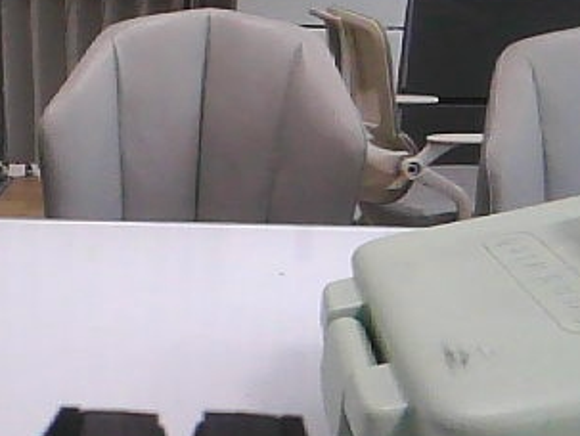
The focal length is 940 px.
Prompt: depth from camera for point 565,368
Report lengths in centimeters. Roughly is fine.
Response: about 38 centimeters

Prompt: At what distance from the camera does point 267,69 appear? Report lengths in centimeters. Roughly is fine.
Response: about 147 centimeters

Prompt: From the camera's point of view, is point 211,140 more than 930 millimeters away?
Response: yes

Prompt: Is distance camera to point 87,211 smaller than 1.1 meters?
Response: no

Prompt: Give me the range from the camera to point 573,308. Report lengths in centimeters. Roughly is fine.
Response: about 43 centimeters

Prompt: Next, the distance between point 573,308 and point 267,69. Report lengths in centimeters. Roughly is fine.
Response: about 109 centimeters

